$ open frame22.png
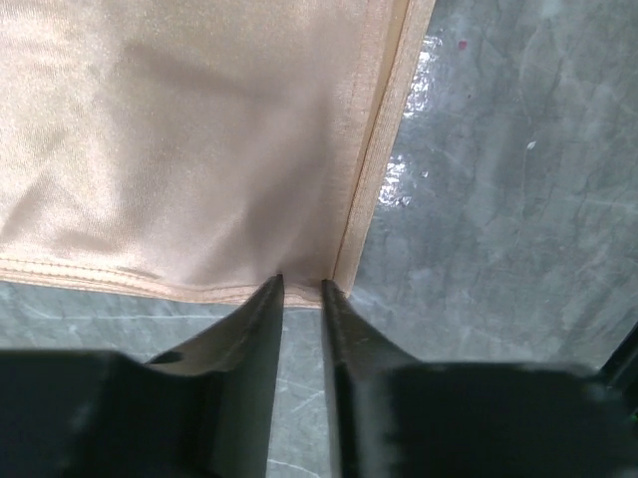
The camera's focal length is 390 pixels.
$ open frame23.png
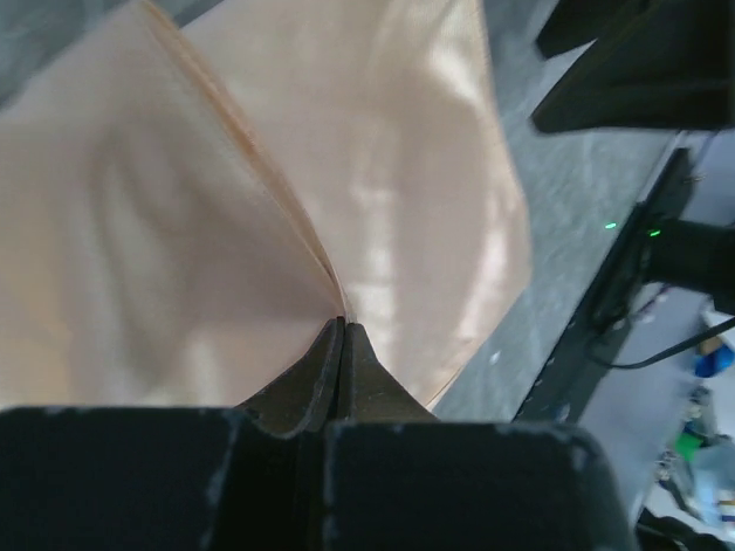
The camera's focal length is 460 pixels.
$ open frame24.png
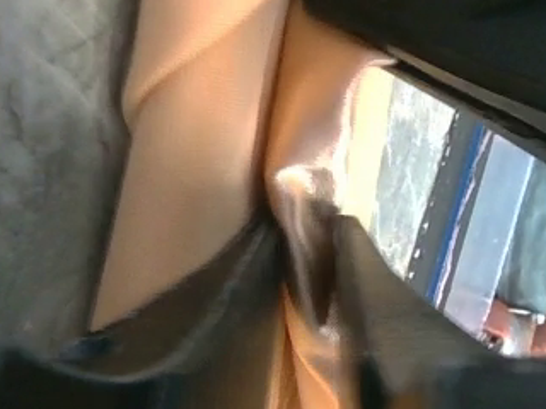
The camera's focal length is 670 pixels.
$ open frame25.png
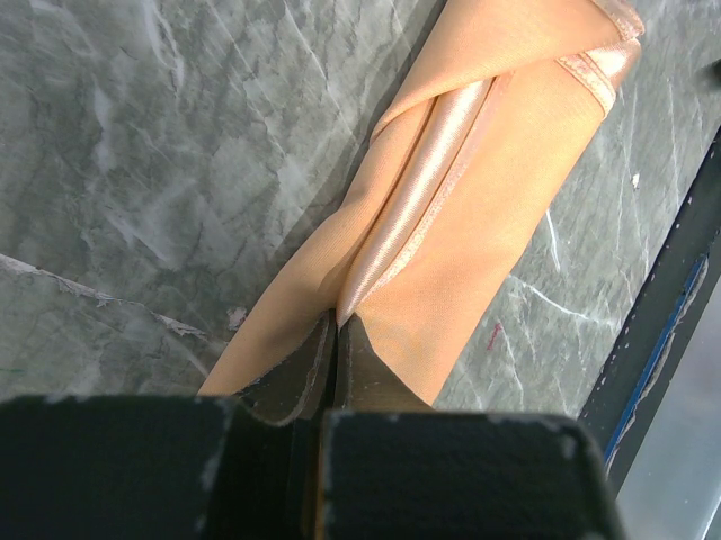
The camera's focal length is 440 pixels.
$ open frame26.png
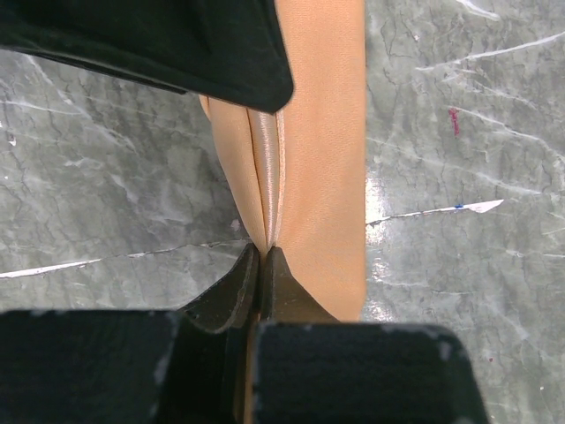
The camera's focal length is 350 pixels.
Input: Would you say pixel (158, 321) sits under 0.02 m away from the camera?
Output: No.
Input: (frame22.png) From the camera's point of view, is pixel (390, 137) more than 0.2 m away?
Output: No.
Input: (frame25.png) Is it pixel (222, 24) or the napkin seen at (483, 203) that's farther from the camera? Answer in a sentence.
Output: Ranking pixel (222, 24) and the napkin seen at (483, 203) by depth, the farther comes out as the napkin seen at (483, 203).
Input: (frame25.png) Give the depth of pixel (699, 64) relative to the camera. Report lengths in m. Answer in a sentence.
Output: As far as I can tell, pixel (699, 64) is 0.267 m from the camera.
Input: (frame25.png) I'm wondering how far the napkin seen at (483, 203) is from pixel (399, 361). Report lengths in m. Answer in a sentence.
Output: Measured point to point, pixel (399, 361) and the napkin seen at (483, 203) are 0.065 m apart.
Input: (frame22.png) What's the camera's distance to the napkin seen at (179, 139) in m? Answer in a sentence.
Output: The range from the camera to the napkin seen at (179, 139) is 0.127 m.
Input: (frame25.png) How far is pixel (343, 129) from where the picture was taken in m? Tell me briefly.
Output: Looking through the camera, pixel (343, 129) is about 0.141 m away.
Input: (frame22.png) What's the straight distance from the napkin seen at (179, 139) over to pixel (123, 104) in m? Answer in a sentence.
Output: As the crow flies, the napkin seen at (179, 139) to pixel (123, 104) is 0.020 m.
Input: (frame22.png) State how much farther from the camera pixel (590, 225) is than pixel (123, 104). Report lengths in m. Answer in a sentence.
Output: The depth of pixel (590, 225) exceeds that of pixel (123, 104) by 0.024 m.
